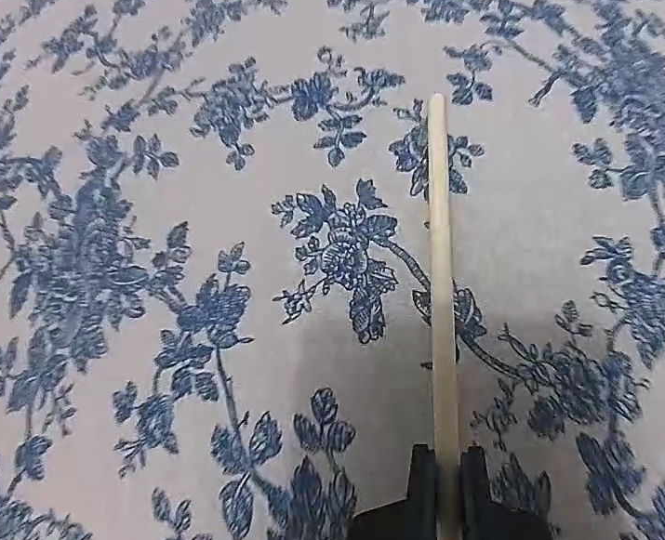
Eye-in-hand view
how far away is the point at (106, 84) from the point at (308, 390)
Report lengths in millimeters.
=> 183 mm
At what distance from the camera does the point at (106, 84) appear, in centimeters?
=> 25.0 cm
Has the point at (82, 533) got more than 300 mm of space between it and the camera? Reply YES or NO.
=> NO
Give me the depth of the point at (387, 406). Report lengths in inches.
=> 6.2 in
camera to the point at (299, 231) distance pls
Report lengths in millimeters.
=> 189 mm
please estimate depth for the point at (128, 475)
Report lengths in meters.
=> 0.161 m
